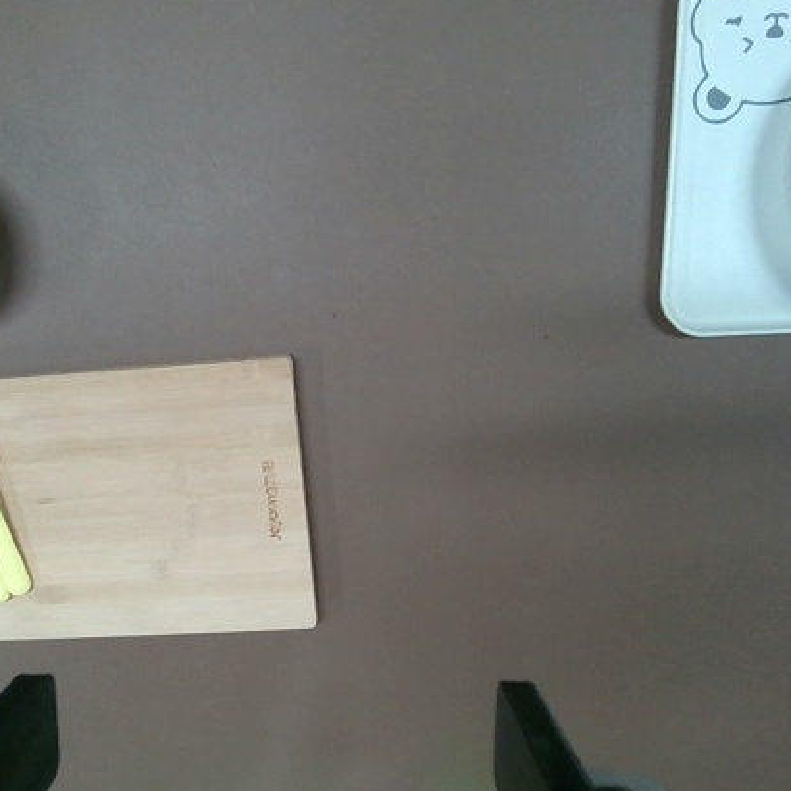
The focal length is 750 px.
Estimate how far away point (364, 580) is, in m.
0.653
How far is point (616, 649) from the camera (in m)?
0.655
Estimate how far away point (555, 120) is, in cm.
54.9
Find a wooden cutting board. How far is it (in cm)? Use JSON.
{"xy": [153, 482], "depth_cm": 62.9}
